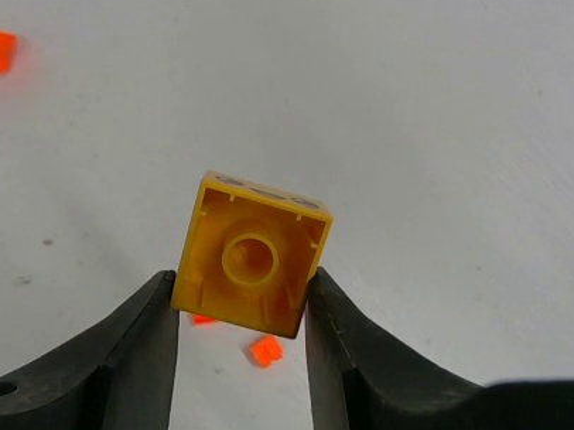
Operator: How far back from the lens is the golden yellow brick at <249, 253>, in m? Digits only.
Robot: 0.133
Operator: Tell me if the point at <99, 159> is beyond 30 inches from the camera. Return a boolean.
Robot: false
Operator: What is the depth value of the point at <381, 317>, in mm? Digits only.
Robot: 350
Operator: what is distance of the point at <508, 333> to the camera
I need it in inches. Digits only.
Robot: 14.1
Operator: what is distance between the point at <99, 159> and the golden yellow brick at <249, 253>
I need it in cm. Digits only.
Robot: 25.0
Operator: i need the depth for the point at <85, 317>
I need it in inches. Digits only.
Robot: 12.9
